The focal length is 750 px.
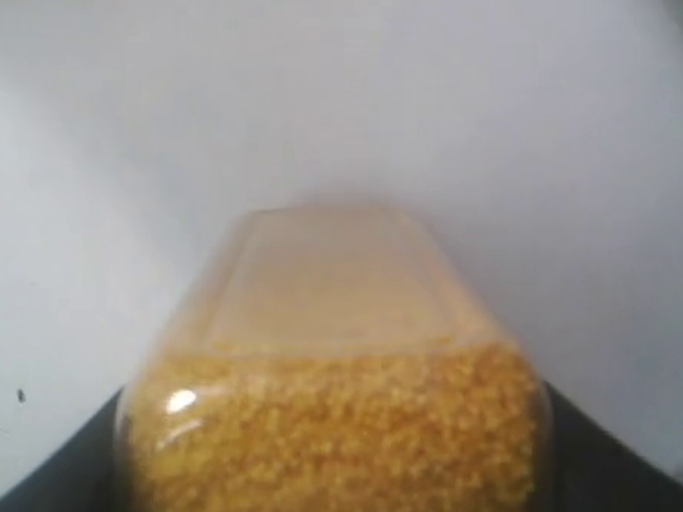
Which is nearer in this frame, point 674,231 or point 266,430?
point 266,430

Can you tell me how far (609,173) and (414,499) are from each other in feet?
0.508

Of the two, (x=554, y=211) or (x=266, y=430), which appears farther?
(x=554, y=211)

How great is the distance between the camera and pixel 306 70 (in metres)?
0.208

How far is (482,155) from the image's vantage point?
0.213m

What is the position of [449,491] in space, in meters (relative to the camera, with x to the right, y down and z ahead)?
(0.012, 0.026, 0.084)

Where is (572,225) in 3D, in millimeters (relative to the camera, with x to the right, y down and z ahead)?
(66, -9, 217)

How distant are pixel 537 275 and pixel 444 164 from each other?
0.042m

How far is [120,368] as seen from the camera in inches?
8.67

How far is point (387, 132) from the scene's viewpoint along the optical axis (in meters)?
0.211

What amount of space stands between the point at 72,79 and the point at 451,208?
0.370 feet

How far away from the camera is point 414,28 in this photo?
0.207 metres

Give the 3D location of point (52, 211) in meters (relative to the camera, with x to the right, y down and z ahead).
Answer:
(-0.083, -0.013, 0.213)

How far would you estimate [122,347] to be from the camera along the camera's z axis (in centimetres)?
21.9

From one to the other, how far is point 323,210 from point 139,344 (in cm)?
6.7

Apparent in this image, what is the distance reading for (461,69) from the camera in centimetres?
20.9

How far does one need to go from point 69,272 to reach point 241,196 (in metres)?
0.055

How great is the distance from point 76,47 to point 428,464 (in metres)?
0.169

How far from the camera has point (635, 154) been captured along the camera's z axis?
8.43 inches

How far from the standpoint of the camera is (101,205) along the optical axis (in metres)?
0.213
